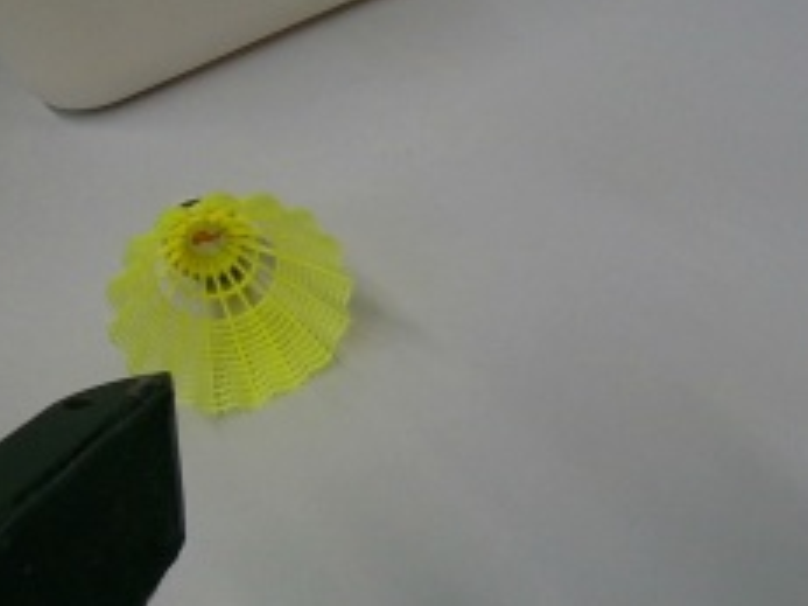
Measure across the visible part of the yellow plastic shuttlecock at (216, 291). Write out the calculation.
True size ≈ 6.4 cm
Opposite edges: (131, 249), (335, 351)
Size in pixels = √((335 - 131)² + (351 - 249)²) = 228 px
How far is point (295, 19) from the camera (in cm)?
37.2
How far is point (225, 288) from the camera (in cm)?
24.8
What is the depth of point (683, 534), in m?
0.182
